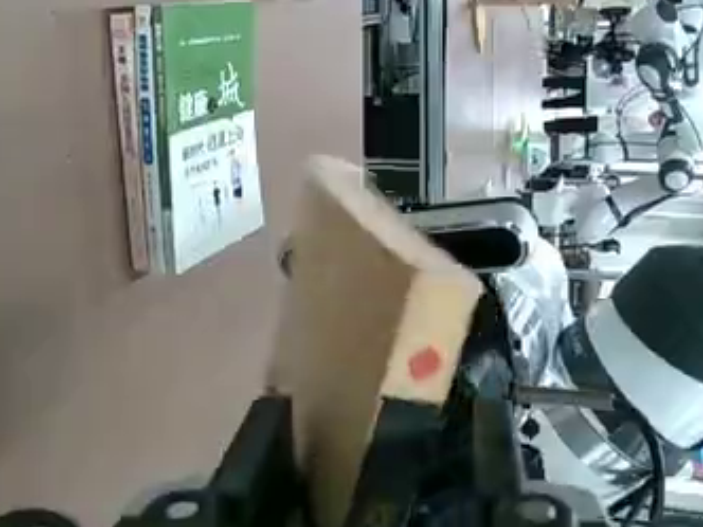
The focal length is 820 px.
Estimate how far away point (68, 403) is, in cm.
65.6
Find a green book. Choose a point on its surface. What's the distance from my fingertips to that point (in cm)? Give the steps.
Where the fingertips would meet: pixel (388, 441), depth ≈ 15.6 cm
Green book: pixel (204, 41), depth ≈ 75.4 cm
Ahead = object depth − fingertip depth = 75.4 − 15.6 = 59.8 cm
Right of the fingertips ≈ -20.0 cm
Down from the fingertips ≈ -17.3 cm
Total distance = √(ahead² + right² + down²) = √(59.8² + (-20.0)² + (-17.3)²) = 65.4 cm
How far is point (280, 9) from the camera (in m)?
1.026
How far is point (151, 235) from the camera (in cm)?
72.3
